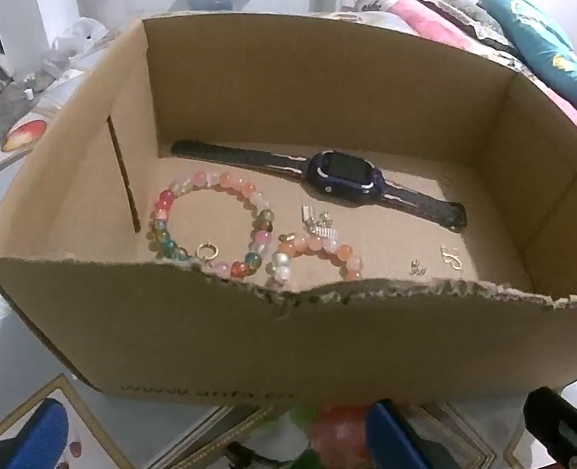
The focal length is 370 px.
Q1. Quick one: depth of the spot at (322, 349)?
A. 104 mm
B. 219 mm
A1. A.

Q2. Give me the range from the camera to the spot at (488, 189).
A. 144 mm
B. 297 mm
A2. B.

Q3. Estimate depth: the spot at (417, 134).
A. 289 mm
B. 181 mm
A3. A.

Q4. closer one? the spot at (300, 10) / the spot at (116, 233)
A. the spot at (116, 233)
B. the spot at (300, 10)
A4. A.

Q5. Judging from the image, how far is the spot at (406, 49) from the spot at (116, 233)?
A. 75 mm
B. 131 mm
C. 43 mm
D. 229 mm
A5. D.

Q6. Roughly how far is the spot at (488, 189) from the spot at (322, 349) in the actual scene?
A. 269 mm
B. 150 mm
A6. A.

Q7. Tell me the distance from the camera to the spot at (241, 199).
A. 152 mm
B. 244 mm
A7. B.

